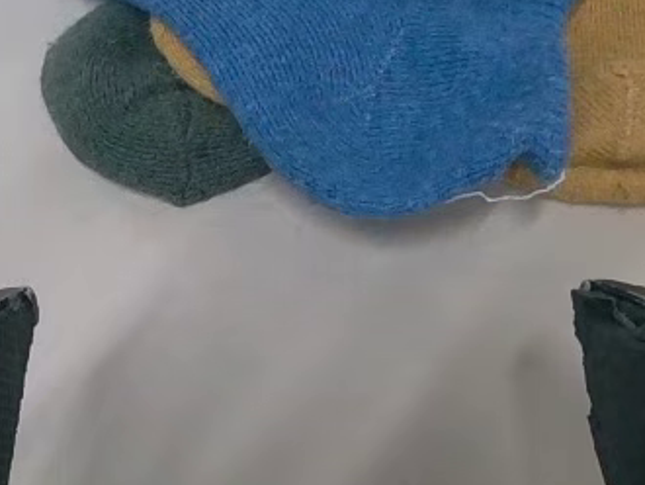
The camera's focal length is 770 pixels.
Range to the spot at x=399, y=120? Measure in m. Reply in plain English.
Roughly 0.148 meters from the viewpoint.

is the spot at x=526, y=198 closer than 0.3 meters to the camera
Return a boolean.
True

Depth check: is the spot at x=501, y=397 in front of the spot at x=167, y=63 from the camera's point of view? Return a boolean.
True

